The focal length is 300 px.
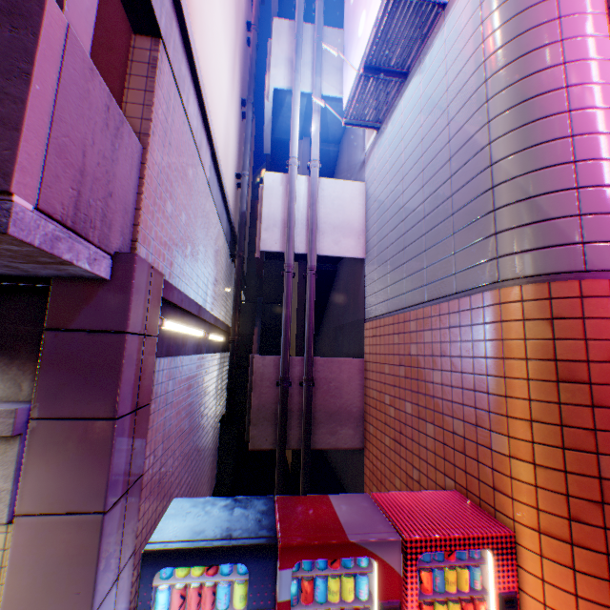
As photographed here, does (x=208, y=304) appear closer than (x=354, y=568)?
No

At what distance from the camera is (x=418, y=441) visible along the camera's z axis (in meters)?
4.74

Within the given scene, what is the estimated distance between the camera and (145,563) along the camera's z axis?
2469 millimetres

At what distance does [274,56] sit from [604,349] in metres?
9.72

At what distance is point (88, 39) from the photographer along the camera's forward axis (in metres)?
1.82

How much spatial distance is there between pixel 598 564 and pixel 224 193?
750 centimetres

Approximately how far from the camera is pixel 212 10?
4.83 meters

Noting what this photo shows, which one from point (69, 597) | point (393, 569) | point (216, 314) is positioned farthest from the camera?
point (216, 314)

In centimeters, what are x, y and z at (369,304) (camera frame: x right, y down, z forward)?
(154, -1, 730)

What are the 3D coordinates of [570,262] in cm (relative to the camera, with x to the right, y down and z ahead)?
(252, -40, 289)

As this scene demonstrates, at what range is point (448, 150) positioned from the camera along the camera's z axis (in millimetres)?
4371

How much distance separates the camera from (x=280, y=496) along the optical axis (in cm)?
348

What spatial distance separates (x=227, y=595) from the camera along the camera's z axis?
266 centimetres

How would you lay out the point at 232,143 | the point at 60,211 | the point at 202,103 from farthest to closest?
1. the point at 232,143
2. the point at 202,103
3. the point at 60,211

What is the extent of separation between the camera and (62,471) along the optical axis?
200 cm

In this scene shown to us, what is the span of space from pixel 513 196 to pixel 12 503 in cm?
493

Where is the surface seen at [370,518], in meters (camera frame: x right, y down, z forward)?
(0.66, 2.15, 3.06)

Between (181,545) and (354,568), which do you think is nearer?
(181,545)

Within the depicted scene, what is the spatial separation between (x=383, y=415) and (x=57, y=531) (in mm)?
5297

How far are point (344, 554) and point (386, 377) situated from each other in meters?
3.71

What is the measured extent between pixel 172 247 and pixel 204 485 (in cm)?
554

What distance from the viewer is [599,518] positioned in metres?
2.55

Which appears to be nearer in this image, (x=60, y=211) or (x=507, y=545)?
(x=60, y=211)
